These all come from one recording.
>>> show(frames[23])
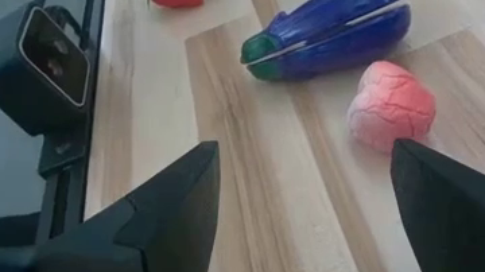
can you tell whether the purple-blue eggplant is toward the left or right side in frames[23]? right
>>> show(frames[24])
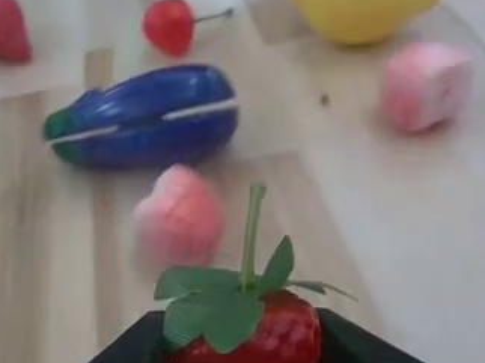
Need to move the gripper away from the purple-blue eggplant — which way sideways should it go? right
